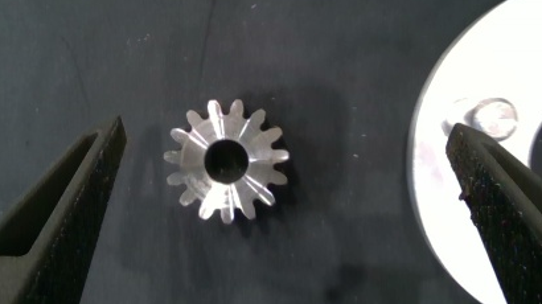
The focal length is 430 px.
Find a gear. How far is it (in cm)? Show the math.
Pixel: (226, 159)
Endpoints: (168, 161), (282, 161)
Size in the image = 282 - 168 = 114 px
True size ≈ 3.8 cm
Depth = focal length · true size / size in the image = 430 · 3.8 / 114 = 14.3 cm
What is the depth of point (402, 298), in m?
0.17
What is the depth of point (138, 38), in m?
0.17
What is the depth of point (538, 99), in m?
0.16
